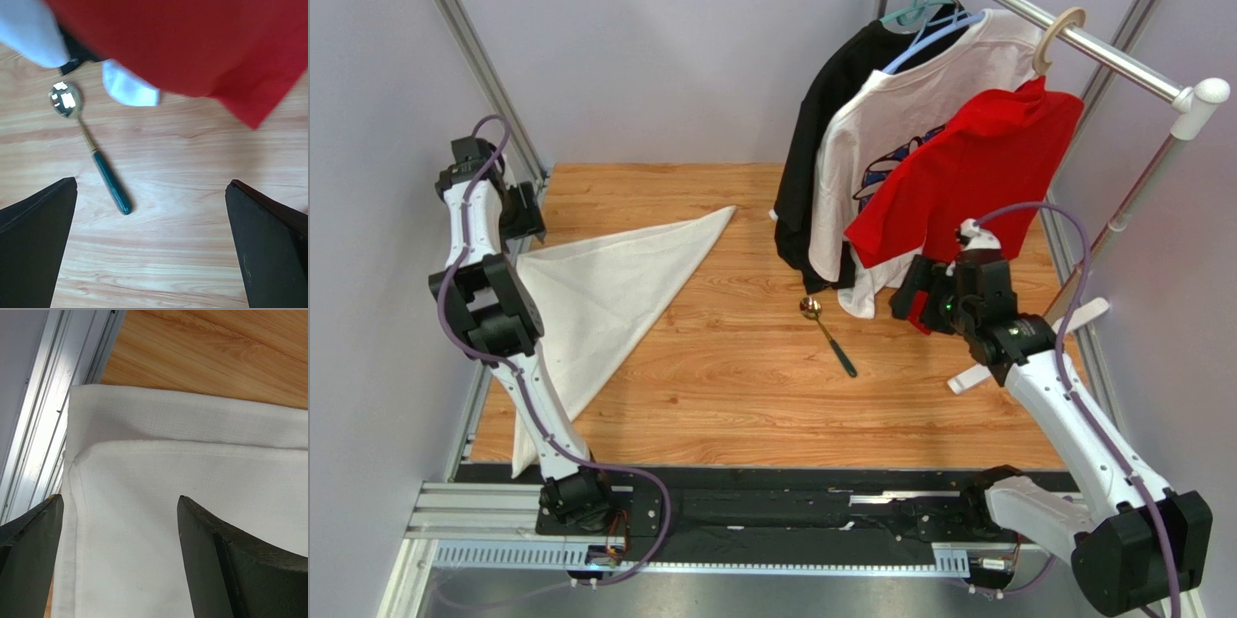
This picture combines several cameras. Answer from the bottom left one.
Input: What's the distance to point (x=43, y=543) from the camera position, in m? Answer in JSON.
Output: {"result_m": 0.107}
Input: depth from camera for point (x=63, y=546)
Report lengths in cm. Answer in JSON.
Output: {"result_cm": 25.0}
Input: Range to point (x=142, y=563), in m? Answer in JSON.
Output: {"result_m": 0.264}
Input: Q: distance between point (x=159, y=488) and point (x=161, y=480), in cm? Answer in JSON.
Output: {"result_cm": 0.7}
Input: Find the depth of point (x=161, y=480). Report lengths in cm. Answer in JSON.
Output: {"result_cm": 23.1}
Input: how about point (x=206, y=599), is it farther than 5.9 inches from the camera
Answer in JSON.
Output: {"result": false}
